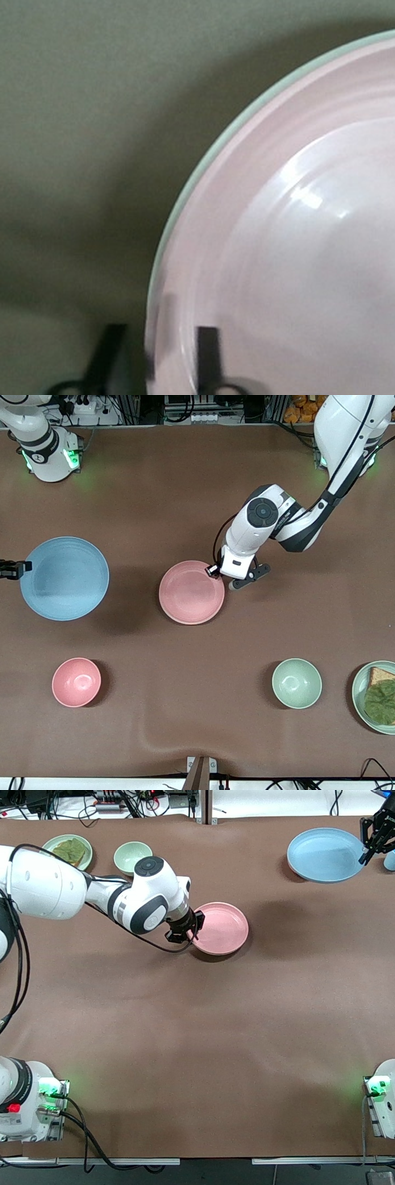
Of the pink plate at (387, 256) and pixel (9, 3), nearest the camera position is pixel (9, 3).
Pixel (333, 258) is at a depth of nineteen centimetres.
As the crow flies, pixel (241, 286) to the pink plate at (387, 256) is six centimetres.
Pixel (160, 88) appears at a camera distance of seventeen centimetres.
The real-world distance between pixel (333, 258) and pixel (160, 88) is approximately nine centimetres.
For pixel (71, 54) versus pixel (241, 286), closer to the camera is pixel (71, 54).
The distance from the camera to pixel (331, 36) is eighteen centimetres.
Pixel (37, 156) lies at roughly seventeen centimetres from the camera.
